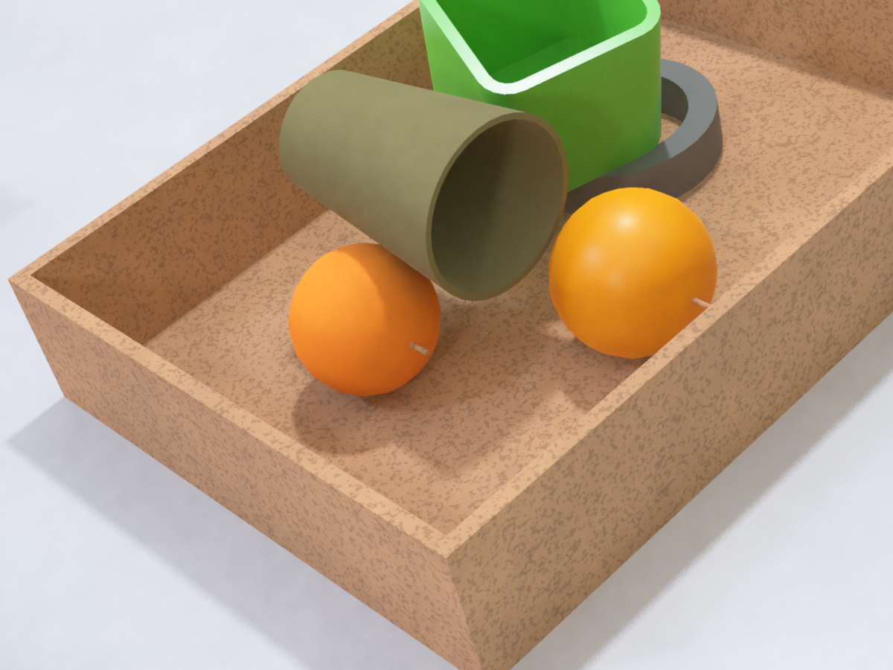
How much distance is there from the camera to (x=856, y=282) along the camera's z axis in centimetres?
77.4

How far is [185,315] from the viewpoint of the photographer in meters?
0.91

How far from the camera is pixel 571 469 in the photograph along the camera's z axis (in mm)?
680

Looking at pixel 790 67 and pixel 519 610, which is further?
pixel 790 67

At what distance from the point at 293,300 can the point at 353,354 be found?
41mm

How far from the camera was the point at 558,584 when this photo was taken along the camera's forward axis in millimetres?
702

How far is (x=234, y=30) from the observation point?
1.13 m

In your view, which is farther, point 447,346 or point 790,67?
point 790,67

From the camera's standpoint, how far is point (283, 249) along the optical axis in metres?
0.94

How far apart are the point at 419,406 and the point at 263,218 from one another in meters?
0.16

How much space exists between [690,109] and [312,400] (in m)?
0.24

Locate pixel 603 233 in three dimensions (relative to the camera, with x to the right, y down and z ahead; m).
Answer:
(0.066, -0.043, 0.770)

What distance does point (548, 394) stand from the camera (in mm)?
809

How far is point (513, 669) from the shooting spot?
700 millimetres

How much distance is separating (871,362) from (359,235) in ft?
0.91

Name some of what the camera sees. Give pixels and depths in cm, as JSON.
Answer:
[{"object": "bin", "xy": [568, 94], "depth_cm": 82.1}]

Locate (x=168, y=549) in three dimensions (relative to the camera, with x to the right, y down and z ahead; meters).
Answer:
(-0.121, 0.093, 0.792)

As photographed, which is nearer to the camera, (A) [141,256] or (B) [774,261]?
(B) [774,261]
